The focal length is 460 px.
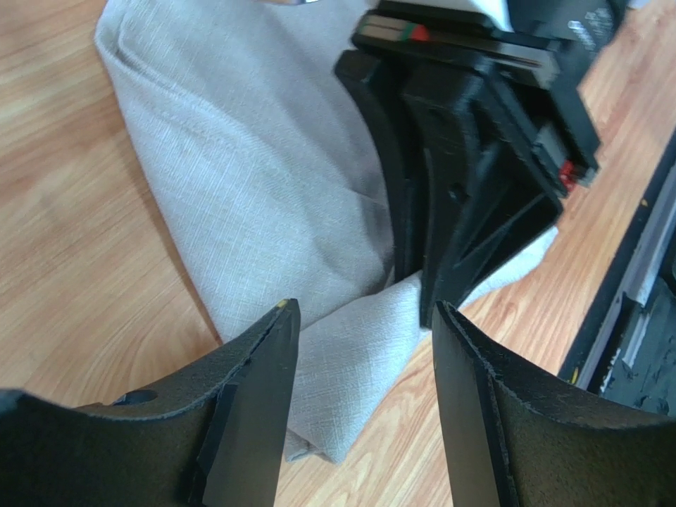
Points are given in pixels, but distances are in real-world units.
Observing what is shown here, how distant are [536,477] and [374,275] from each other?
6.59 inches

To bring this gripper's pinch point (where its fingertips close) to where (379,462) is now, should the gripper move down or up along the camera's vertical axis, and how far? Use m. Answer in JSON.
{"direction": "down", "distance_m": 0.078}

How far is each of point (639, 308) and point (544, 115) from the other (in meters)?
0.27

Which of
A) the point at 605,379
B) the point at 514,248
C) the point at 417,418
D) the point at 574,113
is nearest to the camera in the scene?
the point at 574,113

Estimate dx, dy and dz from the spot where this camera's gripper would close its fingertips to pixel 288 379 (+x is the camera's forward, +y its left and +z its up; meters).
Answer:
(-0.017, 0.023, -0.016)

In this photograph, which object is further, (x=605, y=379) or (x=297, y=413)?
(x=605, y=379)

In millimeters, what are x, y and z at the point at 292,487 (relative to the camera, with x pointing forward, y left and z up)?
(192, 19, -99)

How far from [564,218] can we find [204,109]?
0.834 ft

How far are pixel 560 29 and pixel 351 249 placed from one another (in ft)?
0.41

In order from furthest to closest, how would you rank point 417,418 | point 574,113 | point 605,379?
1. point 605,379
2. point 417,418
3. point 574,113

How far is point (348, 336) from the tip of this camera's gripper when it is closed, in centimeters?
4.4

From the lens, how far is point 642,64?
1.430ft

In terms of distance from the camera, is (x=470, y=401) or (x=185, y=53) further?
(x=185, y=53)

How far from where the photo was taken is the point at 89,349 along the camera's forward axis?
16.8cm

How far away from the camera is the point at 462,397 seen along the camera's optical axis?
0.339 ft

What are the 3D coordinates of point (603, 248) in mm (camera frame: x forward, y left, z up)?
(340, -206, 4)

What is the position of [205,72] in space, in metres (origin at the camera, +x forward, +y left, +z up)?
(0.207, 0.059, 0.081)

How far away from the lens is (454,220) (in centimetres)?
17.0

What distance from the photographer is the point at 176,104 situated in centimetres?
19.5

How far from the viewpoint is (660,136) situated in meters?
0.42

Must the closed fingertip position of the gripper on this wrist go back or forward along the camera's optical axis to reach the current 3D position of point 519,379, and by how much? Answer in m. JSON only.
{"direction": "back", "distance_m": 0.064}

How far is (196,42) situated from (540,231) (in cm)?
17.4

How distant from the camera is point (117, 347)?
0.17 metres

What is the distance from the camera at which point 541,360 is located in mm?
281

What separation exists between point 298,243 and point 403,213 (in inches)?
2.02

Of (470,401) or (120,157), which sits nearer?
(470,401)

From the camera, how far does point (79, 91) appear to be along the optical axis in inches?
7.22
